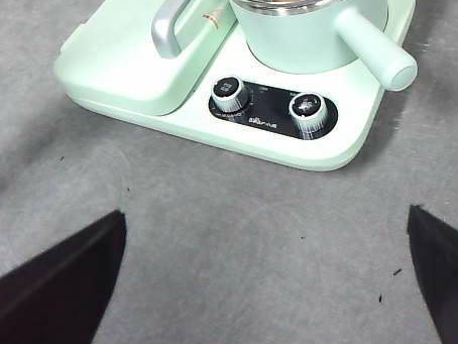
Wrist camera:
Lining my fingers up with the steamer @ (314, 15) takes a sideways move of 4.1 cm right.
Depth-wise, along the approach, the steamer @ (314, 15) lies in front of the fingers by 29.0 cm.
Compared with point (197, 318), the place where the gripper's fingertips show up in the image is higher.
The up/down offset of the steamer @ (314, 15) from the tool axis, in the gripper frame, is 1.0 cm up.
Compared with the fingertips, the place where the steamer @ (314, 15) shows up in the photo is higher.
